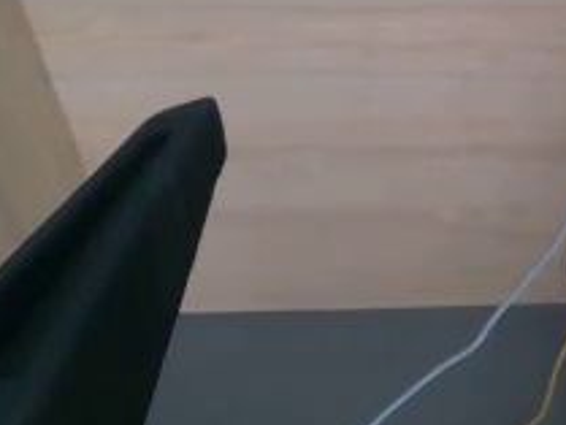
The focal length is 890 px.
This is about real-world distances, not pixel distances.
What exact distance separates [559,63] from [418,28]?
150 millimetres

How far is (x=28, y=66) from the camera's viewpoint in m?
0.902

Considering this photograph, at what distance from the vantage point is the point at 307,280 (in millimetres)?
1178

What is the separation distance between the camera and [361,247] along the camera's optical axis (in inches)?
44.10

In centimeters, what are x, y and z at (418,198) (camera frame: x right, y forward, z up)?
(15.7, 104.5, 1.4)

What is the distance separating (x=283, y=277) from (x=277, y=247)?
2.49 inches

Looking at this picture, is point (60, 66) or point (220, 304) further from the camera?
point (220, 304)

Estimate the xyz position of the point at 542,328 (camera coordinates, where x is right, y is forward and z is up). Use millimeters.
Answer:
(336, 1137, -156)

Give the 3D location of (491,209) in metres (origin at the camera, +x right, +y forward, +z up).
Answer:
(0.246, 1.046, 0.000)

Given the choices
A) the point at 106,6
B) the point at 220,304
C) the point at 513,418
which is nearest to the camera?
the point at 106,6

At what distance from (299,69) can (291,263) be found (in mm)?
319

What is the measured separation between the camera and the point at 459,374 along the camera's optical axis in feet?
3.681

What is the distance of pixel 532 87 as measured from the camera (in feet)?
2.947

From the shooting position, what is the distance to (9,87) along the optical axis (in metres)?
0.869

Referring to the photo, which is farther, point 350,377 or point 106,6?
point 350,377

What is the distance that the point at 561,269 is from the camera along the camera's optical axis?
1.113 m

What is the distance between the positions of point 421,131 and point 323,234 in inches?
8.17

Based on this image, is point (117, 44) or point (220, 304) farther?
point (220, 304)

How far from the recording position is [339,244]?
3.670ft

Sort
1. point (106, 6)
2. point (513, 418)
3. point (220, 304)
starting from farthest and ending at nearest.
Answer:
1. point (220, 304)
2. point (513, 418)
3. point (106, 6)

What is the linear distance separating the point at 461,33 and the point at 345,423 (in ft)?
1.662

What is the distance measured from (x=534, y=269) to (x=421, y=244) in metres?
0.156

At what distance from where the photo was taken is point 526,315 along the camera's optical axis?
3.772ft
